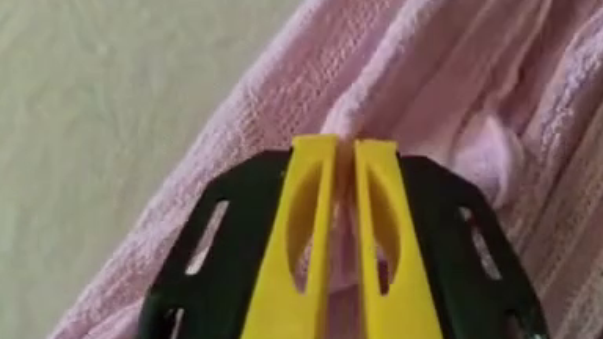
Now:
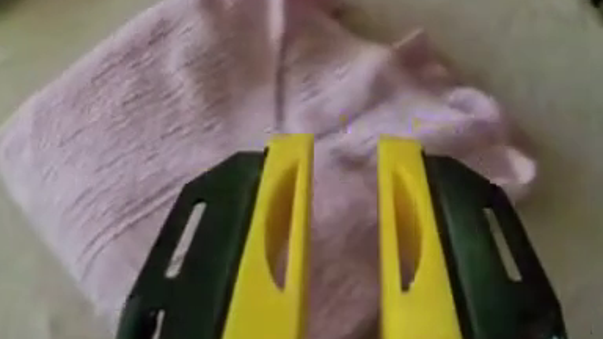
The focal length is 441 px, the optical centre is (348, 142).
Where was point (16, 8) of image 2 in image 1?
out of view
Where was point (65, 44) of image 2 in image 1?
out of view
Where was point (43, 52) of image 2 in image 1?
out of view
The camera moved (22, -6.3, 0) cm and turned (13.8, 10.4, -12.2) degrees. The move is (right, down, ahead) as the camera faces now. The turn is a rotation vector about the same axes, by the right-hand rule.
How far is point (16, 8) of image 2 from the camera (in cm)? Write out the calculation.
Match in image 1: out of view, so can't triangulate
Depth ≈ 33.6 cm
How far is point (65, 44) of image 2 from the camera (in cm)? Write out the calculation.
Match in image 1: out of view, so can't triangulate
Depth ≈ 32.6 cm
